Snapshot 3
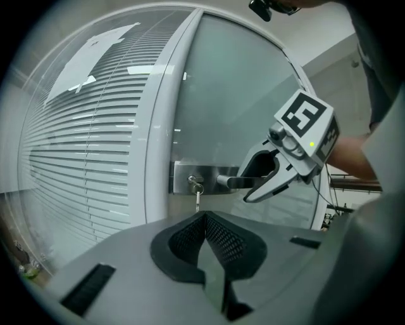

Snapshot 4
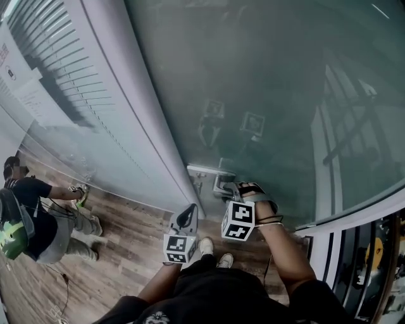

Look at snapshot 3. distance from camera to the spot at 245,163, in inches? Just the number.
7.4

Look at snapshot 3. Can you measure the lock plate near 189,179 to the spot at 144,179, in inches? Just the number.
3.4

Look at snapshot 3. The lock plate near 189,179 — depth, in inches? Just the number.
7.5

